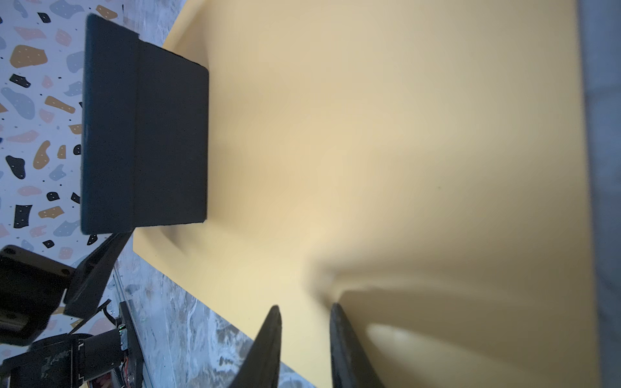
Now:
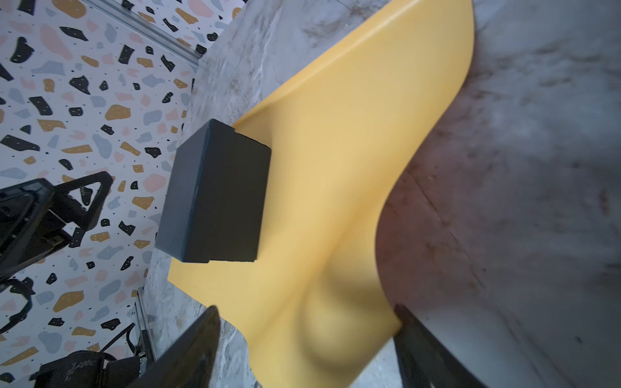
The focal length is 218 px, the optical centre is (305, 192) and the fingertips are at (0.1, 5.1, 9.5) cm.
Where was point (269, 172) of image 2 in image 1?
[209, 105]
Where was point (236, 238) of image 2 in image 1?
[169, 196]
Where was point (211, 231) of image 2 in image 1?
[124, 193]
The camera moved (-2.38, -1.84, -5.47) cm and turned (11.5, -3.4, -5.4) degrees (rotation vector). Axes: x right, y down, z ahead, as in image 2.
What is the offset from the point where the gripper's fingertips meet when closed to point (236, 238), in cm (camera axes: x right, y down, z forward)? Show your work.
Match in image 1: (169, 196)
Lens distortion: small
With the camera's turn undone = (169, 196) rotated by (-11.5, 3.4, 5.4) degrees = (182, 227)
Disparity in x = 182 − 236 = -54 px
Pixels from centre = 182 − 305 = -123 px
Depth = (focal length × move right − pixels from centre × move ahead) / disparity = (218 × (-2.38) − (-123) × (-5.47)) / (-54) = (-518.84 − 672.81) / (-54) = -1191.65 / (-54) = 22.1 cm
Right of the camera ≈ -7.0 cm
Down from the camera ≈ 4.3 cm
Offset = (right, down, depth) − fingertips = (-7.0, 4.3, 22.1) − (0.1, 5.1, 9.5) = (-7.1, -0.8, 12.6) cm
Between the fingers? no
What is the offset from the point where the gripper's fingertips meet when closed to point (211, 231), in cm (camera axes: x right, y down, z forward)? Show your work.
Match in image 1: (124, 193)
Lens distortion: small
With the camera's turn undone = (124, 193) rotated by (-11.5, 3.4, 5.4) degrees = (141, 220)
Disparity in x = 141 − 211 = -70 px
Pixels from centre = 141 − 305 = -164 px
Depth = (focal length × move right − pixels from centre × move ahead) / disparity = (218 × (-2.38) − (-164) × (-5.47)) / (-70) = (-518.84 − 897.08) / (-70) = -1415.92 / (-70) = 20.2 cm
Right of the camera ≈ -8.9 cm
Down from the camera ≈ 3.4 cm
Offset = (right, down, depth) − fingertips = (-8.9, 3.4, 20.2) − (0.1, 5.1, 9.5) = (-9.0, -1.7, 10.7) cm
Between the fingers? no
